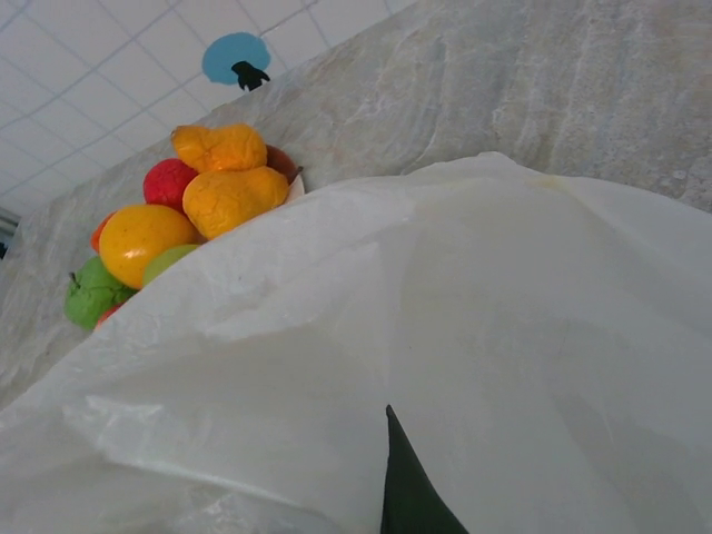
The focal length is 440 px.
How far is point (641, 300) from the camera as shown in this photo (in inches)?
8.88

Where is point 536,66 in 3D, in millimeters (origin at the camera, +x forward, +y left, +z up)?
(318, -130, 148)

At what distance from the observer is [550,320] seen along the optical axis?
241 millimetres

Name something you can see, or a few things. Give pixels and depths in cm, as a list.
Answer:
- bag [467,335]: 25.3 cm

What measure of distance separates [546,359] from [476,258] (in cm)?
7.3

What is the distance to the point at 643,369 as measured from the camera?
21.1 cm

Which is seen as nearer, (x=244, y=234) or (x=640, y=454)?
(x=640, y=454)

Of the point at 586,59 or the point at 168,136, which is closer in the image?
the point at 586,59

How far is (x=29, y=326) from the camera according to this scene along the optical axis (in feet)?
1.823

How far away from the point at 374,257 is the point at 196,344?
0.113 meters

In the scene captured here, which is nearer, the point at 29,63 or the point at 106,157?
the point at 29,63

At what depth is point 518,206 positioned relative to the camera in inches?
10.76

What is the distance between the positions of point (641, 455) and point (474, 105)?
0.254 m

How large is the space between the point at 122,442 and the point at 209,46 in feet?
1.465

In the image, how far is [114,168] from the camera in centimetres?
63.1

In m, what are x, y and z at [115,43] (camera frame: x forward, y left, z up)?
(0.492, 0.280, 0.256)

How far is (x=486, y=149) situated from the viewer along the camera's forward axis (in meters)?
0.307

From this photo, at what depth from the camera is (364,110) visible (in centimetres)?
39.6
